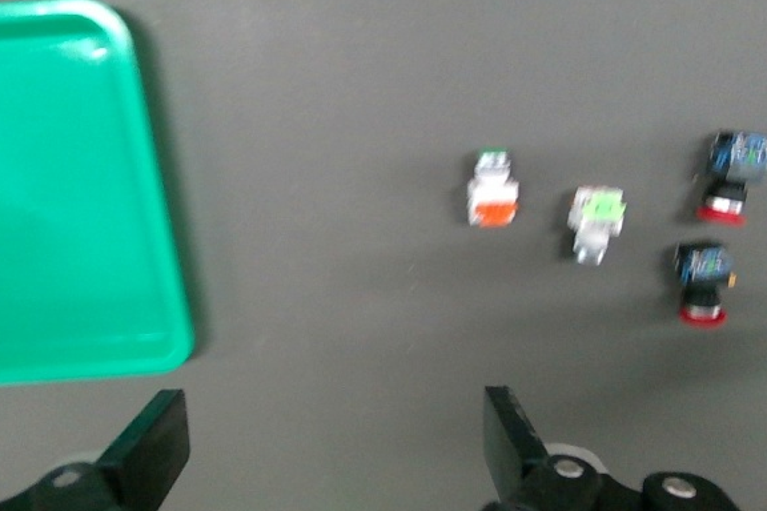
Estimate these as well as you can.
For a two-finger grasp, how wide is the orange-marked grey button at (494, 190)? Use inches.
1.7 in
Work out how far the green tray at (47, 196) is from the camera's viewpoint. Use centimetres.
46.7 cm
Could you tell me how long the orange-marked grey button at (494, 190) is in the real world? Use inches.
2.6 in
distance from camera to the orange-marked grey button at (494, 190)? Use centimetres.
44.2 cm
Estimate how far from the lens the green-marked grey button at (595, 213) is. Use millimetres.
447 mm
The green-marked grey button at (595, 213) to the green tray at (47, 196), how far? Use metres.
0.491 m
